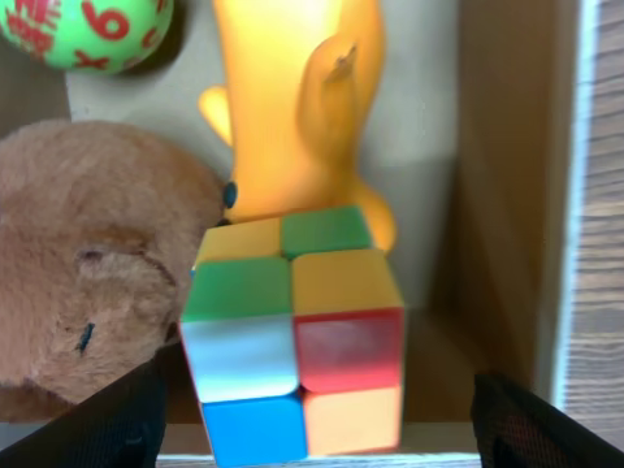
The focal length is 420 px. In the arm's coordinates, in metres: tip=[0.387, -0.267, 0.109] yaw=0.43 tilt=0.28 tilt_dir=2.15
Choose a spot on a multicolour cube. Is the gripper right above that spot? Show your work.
Multicolour cube: at (297, 339)
Where the gripper would land: (318, 382)
Gap right in the image ≈ -0.004 m
Gap up in the image ≈ 0.012 m
Image right, in the arm's axes = (cos(yaw), sin(yaw)) = (cos(0.43), sin(0.43)) = (0.909, 0.417)
Image up, in the arm's axes = (-sin(yaw), cos(yaw)) = (-0.417, 0.909)
Move = gap right × image right + gap up × image up = -0.004 × (0.909, 0.417) + 0.012 × (-0.417, 0.909) = (-0.009, 0.009) m
Target = tip + move = (0.387, -0.267) + (-0.009, 0.009) = (0.378, -0.258) m
Distance to move = √((-0.009)² + 0.009²) = 0.013 m
Lined up (within 0.02 m)? 0.013 < 0.02, so yes
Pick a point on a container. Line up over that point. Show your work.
Container: at (570, 195)
Where the gripper would land: (318, 382)
Gap right in the image ≈ 0.058 m
Gap up in the image ≈ 0.043 m
Image right, in the arm's axes = (cos(yaw), sin(yaw)) = (cos(0.43), sin(0.43)) = (0.909, 0.417)
Image up, in the arm's axes = (-sin(yaw), cos(yaw)) = (-0.417, 0.909)
Move = gap right × image right + gap up × image up = 0.058 × (0.909, 0.417) + 0.043 × (-0.417, 0.909) = (0.035, 0.063) m
Target = tip + move = (0.387, -0.267) + (0.035, 0.063) = (0.422, -0.204) m
Distance to move = √(0.035² + 0.063²) = 0.072 m
Lined up before moving (within 0.02 m)? 0.072 ≥ 0.02, so no
